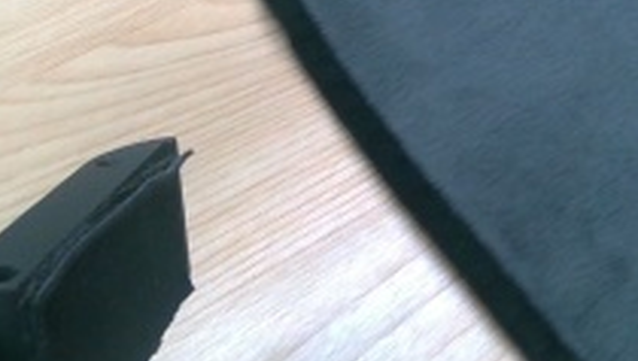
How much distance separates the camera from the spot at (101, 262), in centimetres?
7.8

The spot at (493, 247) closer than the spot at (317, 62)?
Yep

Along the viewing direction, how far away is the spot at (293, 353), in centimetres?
15.4

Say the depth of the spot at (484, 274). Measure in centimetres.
16.0

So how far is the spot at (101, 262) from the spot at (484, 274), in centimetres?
10.5

